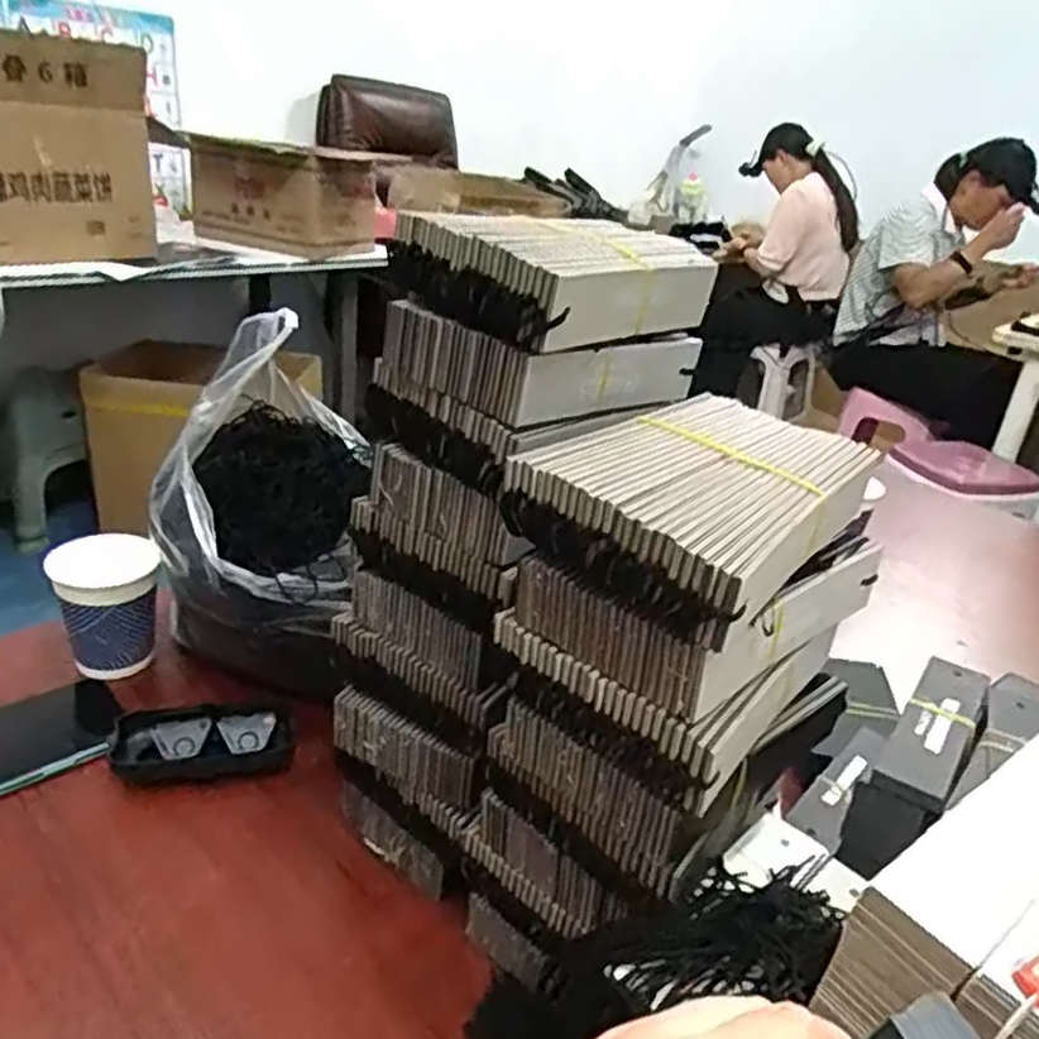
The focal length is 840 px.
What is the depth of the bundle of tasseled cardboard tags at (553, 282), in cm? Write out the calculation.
Opposite edges: (391, 267), (713, 286)
Real size ~ 15.5 cm
Apparent size = sqrt((713 - 391)**2 + (286 - 267)**2) = 323 px
Distance from the camera = focal length * real size / apparent size = 840 * 15.5 / 323 = 40.3 cm
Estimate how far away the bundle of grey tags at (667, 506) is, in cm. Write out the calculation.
Opposite edges: (508, 456), (813, 558)
Real size ~ 13.0 cm
Apparent size = sqrt((813 - 508)**2 + (558 - 456)**2) = 322 px
Distance from the camera = focal length * real size / apparent size = 840 * 13.0 / 322 = 33.9 cm
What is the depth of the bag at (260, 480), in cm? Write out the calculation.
Opposite edges: (288, 307), (230, 670)
Real size ~ 25.5 cm
Apparent size = sqrt((288 - 230)**2 + (670 - 307)**2) = 368 px
Distance from the camera = focal length * real size / apparent size = 840 * 25.5 / 368 = 58.2 cm
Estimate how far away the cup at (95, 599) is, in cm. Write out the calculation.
Opposite edges: (105, 533), (105, 681)
Real size ~ 10.8 cm
Apparent size = 681 - 533 = 148 px
Distance from the camera = focal length * real size / apparent size = 840 * 10.8 / 148 = 61.3 cm
